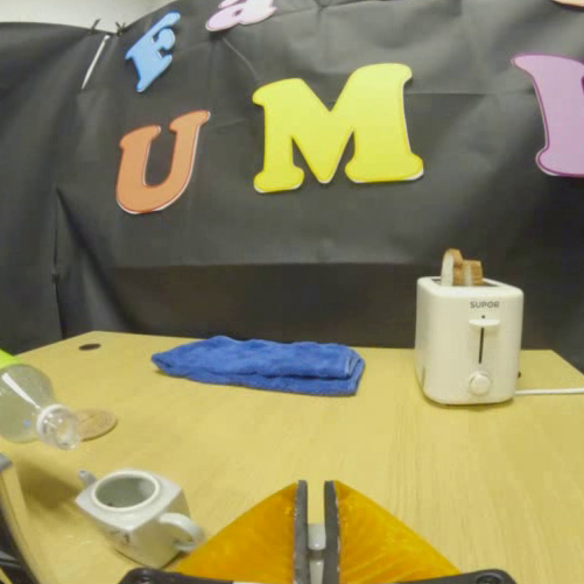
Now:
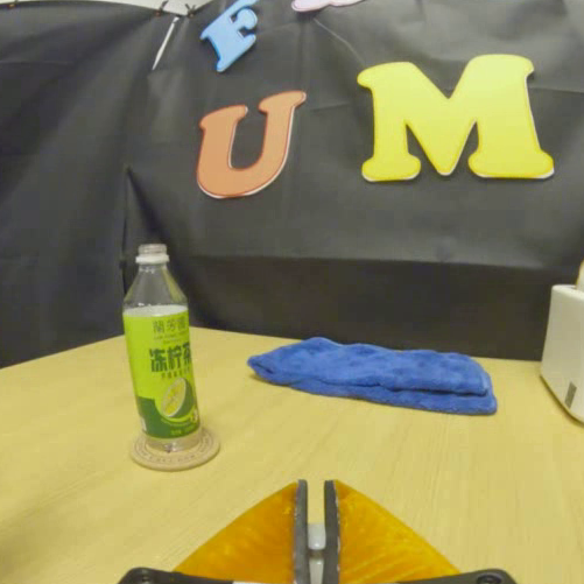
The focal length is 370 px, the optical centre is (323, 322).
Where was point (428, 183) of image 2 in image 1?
[311, 191]
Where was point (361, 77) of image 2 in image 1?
[256, 95]
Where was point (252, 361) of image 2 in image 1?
[155, 358]
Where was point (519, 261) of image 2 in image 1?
[391, 257]
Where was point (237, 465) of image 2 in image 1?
[128, 437]
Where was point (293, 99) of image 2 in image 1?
[199, 118]
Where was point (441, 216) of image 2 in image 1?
[322, 220]
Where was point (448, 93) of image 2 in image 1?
[330, 106]
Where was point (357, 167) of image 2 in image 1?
[250, 179]
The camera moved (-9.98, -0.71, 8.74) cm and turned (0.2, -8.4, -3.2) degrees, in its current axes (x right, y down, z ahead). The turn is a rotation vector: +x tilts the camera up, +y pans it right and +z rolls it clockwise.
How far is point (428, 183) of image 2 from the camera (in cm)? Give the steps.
In image 1: (311, 191)
Lens distortion: too large to triangulate
Estimated depth ≈ 60.3 cm
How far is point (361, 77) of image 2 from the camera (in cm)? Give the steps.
In image 1: (256, 95)
Lens distortion: too large to triangulate
Estimated depth ≈ 61.8 cm
